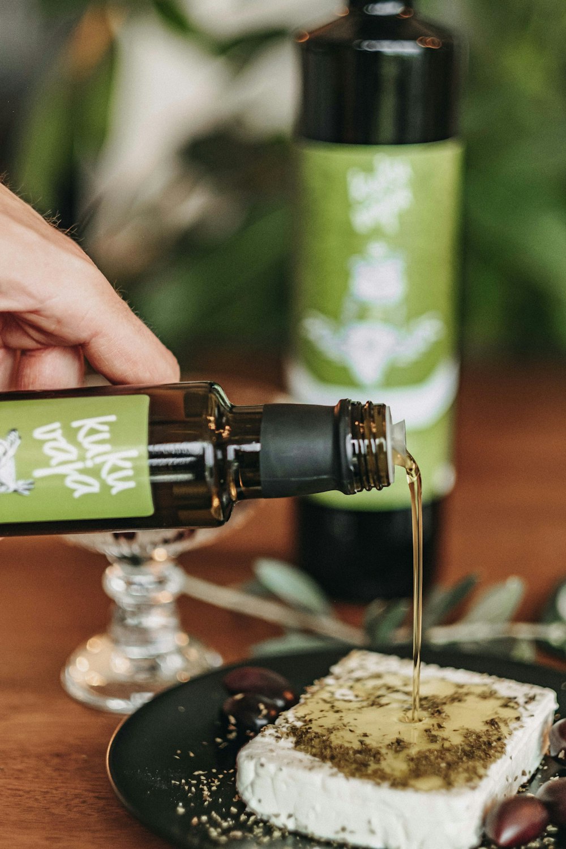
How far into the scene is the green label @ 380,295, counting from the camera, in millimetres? I'd estimate 612 millimetres.
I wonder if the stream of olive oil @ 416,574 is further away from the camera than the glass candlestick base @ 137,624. no
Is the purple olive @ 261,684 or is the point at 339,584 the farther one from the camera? I'd go with the point at 339,584.
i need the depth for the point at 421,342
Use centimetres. About 62.2 centimetres from the camera.
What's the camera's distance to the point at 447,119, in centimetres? About 60.8 centimetres.
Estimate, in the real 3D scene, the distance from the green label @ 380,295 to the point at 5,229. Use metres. I get 0.177 metres.
